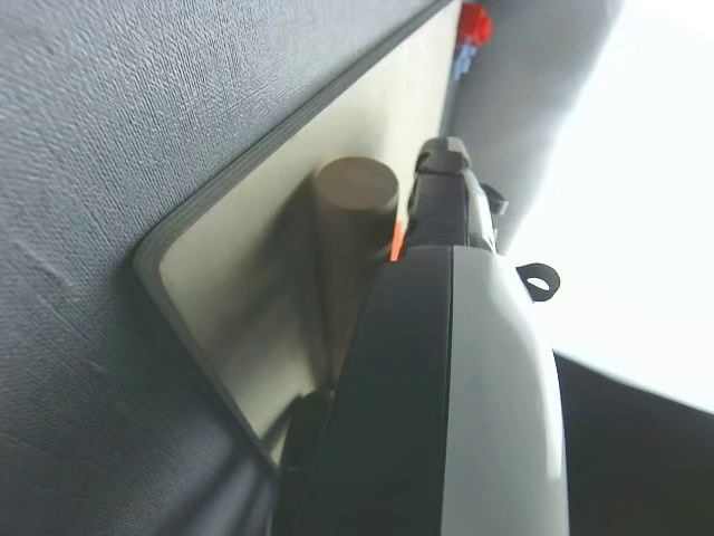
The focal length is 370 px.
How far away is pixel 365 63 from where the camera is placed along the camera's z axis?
0.438ft

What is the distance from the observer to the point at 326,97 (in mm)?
115

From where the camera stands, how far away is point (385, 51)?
5.57 inches
